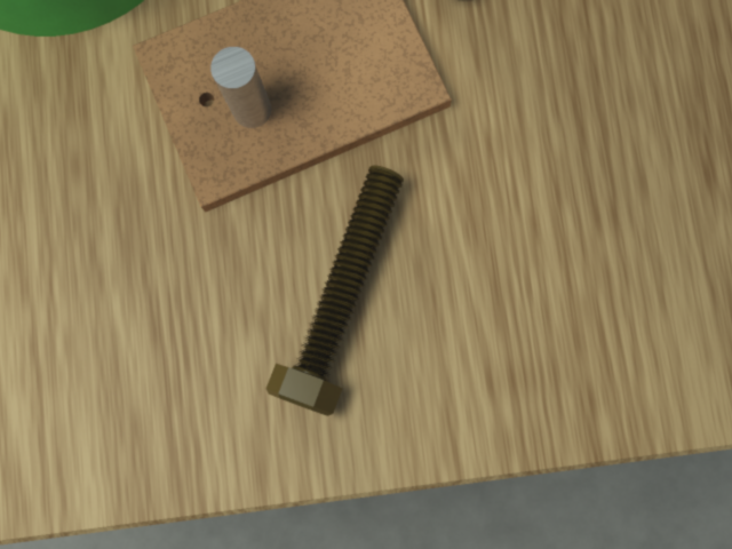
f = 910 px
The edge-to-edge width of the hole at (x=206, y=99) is 7 mm.
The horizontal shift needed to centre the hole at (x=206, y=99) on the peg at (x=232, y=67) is 20 mm.
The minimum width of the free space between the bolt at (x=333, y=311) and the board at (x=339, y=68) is 14 mm.
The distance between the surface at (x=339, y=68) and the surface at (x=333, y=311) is 107 mm.
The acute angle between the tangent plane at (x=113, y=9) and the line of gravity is 4 degrees.
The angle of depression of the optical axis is 80 degrees.
